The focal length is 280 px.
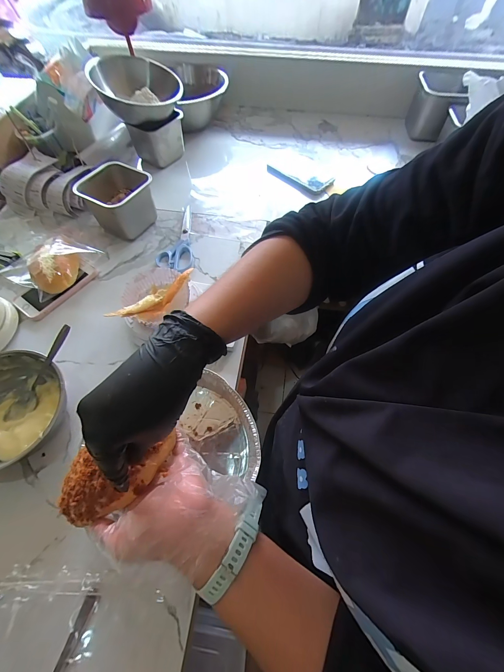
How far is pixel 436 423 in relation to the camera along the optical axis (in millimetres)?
138

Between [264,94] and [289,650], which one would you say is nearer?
[289,650]

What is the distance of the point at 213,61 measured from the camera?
75.2 centimetres

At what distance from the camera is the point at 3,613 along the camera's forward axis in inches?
11.47

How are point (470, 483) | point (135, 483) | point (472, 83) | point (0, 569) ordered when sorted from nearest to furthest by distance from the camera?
point (470, 483) → point (135, 483) → point (0, 569) → point (472, 83)

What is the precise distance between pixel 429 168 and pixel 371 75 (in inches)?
32.61

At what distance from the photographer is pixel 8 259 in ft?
1.737

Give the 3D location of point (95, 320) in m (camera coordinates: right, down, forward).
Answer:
(-0.274, -0.027, 0.486)

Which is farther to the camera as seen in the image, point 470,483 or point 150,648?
point 150,648

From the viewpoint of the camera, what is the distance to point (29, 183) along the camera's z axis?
0.574 metres

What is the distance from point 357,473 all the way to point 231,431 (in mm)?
263

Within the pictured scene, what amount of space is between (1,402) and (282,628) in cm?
44.4

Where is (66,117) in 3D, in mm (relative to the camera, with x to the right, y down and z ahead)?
(-403, -476, 605)

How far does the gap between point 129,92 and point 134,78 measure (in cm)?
2.8

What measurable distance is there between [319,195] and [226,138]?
13.36 inches

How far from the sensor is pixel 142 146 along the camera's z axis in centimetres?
66.0

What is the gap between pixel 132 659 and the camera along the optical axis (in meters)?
0.281

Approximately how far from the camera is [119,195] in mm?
591

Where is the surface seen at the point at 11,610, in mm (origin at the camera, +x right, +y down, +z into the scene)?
(-253, 288, 292)

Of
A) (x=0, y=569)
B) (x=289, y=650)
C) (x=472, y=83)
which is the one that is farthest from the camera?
(x=472, y=83)

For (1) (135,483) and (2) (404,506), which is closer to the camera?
(2) (404,506)

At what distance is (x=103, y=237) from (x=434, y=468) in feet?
2.170

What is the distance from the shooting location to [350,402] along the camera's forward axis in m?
0.171
